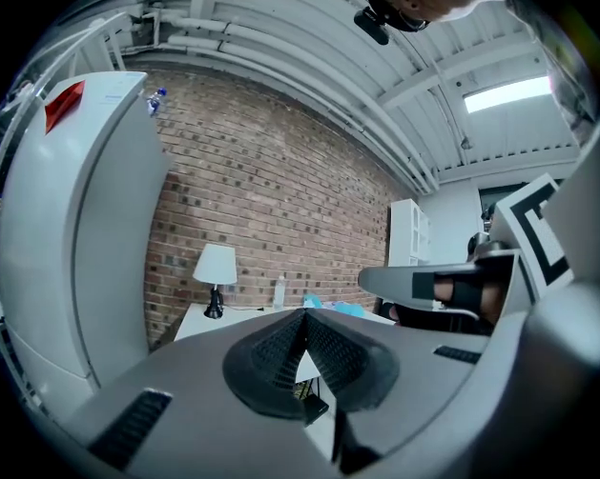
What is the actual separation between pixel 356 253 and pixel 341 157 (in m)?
0.934

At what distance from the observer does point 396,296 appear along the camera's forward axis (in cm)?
10.2

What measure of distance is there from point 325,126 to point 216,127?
38.89 inches

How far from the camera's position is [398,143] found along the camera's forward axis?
1.312m

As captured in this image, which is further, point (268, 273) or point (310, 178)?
point (310, 178)

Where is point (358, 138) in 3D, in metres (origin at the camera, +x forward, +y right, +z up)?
(1.389, 0.671, 1.171)

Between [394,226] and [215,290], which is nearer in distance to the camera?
[215,290]

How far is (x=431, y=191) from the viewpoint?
6.263 ft

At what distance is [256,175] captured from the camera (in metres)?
0.866

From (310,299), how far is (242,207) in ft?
2.550

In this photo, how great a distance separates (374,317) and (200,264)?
1100 mm

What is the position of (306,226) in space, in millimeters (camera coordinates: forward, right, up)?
(1038, 48, 97)

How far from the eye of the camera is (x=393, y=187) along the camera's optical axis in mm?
1718

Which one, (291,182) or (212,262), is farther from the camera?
(291,182)

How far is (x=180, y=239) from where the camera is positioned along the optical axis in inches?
26.03

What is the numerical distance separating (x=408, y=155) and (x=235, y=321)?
94.93 inches

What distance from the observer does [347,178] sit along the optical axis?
4.147ft

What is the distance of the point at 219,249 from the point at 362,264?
4.068 feet

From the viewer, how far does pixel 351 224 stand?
126.6cm

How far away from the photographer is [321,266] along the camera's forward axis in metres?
1.098

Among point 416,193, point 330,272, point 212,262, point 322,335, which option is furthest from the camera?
point 416,193

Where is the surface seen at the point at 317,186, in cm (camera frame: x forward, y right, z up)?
(109.1, 13.5, 42.3)

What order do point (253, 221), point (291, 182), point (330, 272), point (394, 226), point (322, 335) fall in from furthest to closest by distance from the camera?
1. point (394, 226)
2. point (330, 272)
3. point (291, 182)
4. point (253, 221)
5. point (322, 335)
